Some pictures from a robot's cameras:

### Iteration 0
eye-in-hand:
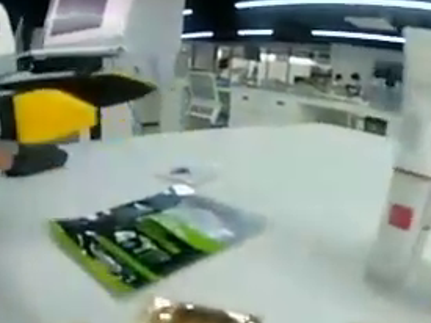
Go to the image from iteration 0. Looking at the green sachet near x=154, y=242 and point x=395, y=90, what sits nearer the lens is the green sachet near x=154, y=242.

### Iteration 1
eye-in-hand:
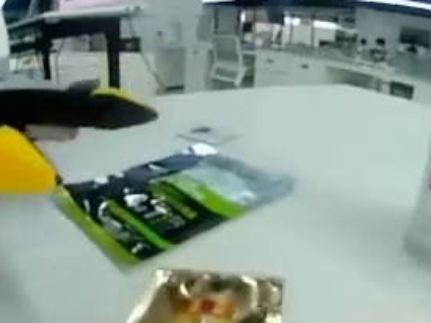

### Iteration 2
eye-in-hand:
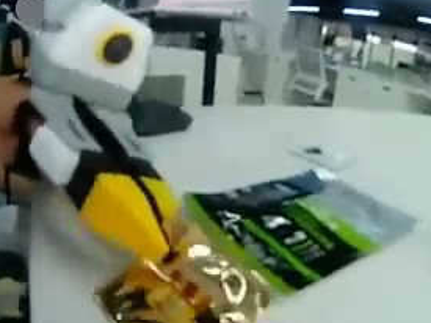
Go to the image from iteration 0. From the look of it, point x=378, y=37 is 474 centimetres from the camera.
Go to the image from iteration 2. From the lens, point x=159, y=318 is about 13 centimetres away.
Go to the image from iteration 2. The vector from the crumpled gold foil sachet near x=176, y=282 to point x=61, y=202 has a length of 14 centimetres.
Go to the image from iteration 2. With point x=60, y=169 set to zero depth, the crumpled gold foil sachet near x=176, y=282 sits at -2 centimetres.
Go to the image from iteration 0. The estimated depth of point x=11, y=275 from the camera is 18 centimetres.
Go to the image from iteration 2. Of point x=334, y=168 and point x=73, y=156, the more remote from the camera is point x=334, y=168.
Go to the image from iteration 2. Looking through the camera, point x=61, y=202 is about 23 centimetres away.
